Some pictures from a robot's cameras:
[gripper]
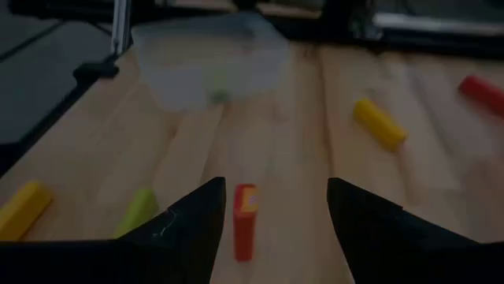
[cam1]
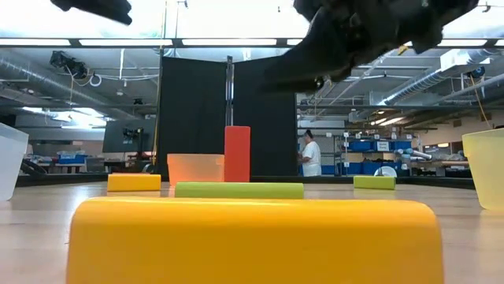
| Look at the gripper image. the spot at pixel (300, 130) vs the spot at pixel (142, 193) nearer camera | the spot at pixel (142, 193) |
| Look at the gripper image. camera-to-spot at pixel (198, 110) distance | 335 mm |
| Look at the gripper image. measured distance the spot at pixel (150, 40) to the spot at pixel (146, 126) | 128 mm |
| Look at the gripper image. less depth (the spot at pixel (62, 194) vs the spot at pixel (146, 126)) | the spot at pixel (62, 194) |
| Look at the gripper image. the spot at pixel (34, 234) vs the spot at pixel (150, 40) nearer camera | the spot at pixel (34, 234) |
